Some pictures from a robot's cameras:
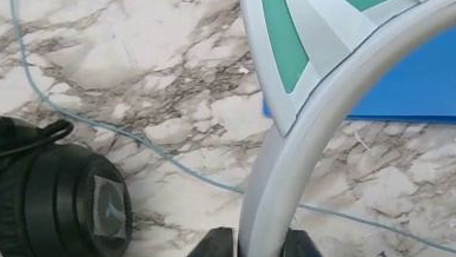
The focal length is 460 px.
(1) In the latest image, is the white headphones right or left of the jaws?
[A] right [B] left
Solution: A
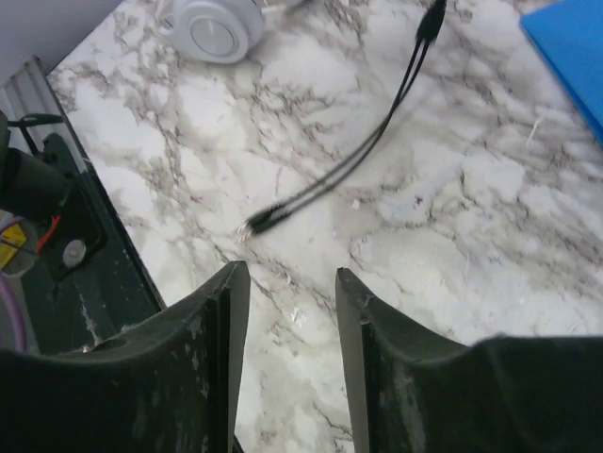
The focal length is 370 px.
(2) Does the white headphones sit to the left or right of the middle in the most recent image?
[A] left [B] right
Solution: A
